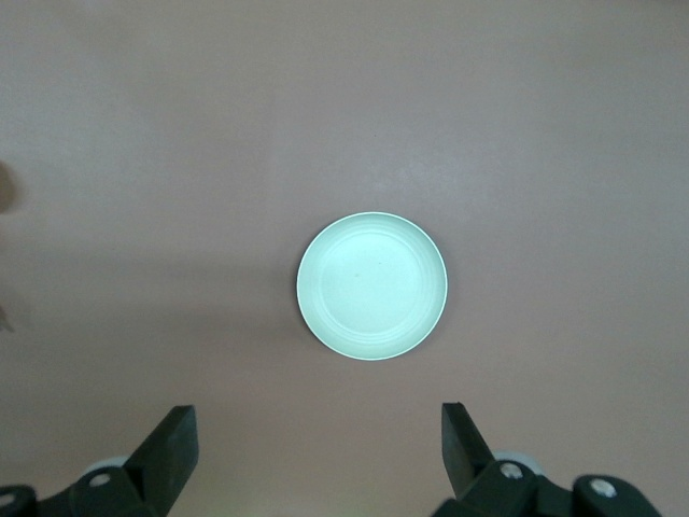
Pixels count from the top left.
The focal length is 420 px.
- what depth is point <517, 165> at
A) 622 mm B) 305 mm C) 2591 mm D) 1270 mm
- A
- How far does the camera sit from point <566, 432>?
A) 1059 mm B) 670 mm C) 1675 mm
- B
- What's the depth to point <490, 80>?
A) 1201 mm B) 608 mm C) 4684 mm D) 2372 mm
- B
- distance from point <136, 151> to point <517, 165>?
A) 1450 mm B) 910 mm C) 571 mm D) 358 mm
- C
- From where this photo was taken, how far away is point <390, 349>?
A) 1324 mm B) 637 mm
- B
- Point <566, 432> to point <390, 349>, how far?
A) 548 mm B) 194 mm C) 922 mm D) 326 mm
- D
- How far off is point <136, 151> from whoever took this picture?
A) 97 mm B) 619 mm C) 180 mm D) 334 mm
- B
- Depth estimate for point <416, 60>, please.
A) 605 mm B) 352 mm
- A
